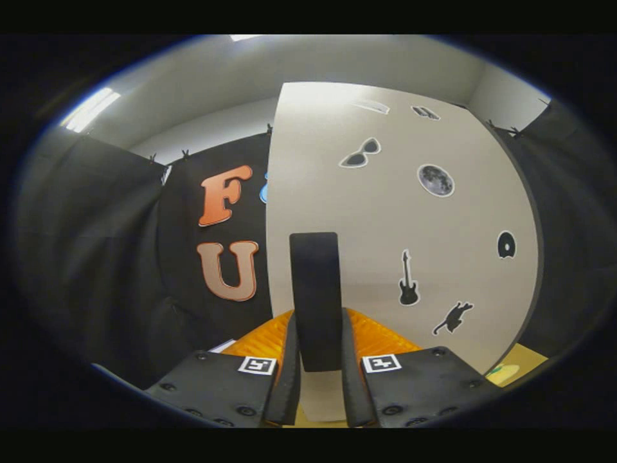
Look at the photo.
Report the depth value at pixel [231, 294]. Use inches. Approximately 33.0 in.
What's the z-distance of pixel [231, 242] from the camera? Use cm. Approximately 88.3 cm.
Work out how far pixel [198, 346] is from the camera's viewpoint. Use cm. Approximately 80.6 cm.
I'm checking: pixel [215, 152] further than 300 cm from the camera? No.
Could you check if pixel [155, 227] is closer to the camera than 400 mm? No.
